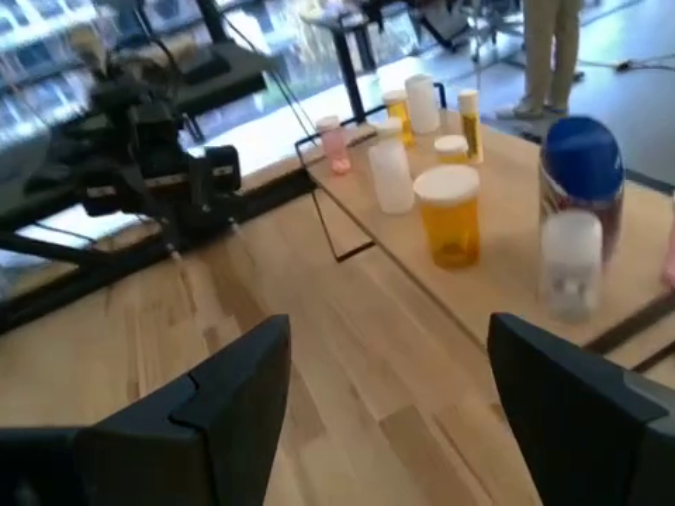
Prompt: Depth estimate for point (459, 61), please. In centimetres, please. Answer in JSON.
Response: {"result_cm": 364.0}

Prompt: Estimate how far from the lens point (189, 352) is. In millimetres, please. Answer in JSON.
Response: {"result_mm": 569}

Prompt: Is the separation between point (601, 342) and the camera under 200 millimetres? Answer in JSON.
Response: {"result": false}

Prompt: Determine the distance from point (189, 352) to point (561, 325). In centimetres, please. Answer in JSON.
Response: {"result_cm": 44.4}

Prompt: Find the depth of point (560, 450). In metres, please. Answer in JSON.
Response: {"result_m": 0.075}

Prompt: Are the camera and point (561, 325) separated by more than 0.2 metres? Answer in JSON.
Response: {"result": true}

